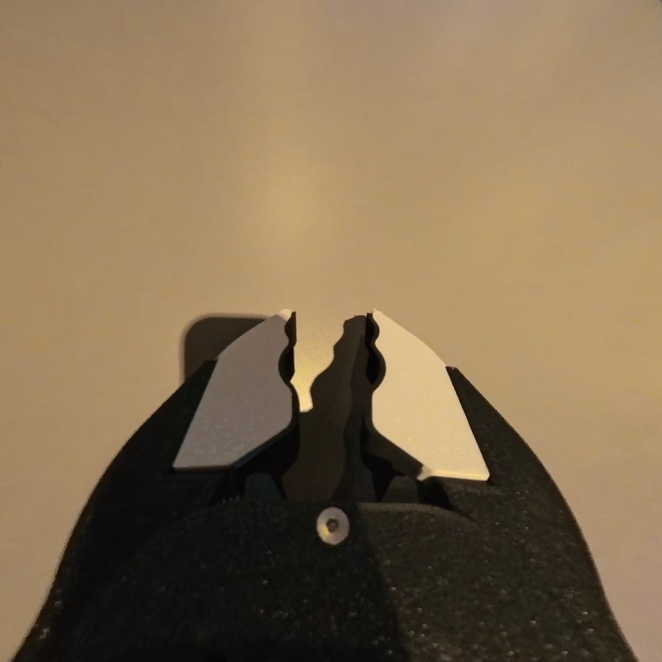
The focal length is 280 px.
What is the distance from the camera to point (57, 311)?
13.1 centimetres

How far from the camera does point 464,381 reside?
8.4 centimetres

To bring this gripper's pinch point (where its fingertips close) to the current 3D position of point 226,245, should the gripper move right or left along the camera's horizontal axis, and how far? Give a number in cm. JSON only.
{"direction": "left", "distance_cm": 5.7}

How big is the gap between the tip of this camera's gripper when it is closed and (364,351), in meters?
0.031

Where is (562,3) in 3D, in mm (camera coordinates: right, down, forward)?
(219, -310, 263)

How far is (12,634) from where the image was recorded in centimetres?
10.4

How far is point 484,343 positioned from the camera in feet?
0.551

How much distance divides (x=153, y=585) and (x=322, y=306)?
5.01 inches

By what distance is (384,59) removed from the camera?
206 millimetres

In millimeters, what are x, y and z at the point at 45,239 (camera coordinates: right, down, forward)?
(-141, -45, 137)

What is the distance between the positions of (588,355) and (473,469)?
0.585 ft

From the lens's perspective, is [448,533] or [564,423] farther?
[564,423]

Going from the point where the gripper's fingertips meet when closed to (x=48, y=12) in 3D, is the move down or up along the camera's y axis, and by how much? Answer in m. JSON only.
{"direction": "up", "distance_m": 0.179}

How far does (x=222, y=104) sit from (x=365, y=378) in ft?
0.621

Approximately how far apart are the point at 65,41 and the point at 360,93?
180mm

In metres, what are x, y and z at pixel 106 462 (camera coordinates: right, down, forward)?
(-0.098, 0.058, 0.121)

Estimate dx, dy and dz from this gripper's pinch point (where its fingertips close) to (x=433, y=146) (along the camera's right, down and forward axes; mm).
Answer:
(73, -120, 53)

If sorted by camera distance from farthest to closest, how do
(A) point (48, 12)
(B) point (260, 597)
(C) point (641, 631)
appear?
(A) point (48, 12) → (C) point (641, 631) → (B) point (260, 597)

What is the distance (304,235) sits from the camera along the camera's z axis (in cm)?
16.3

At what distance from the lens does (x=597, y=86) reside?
244 mm

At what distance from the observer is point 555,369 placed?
17.2 centimetres

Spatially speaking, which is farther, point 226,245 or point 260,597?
point 226,245

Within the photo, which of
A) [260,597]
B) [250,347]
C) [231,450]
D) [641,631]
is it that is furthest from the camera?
[641,631]

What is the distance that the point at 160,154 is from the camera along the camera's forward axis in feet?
0.519

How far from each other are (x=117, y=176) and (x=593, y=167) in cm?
33.4

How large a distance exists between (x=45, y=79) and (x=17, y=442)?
19.4 centimetres

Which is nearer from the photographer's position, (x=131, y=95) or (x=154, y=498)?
(x=154, y=498)
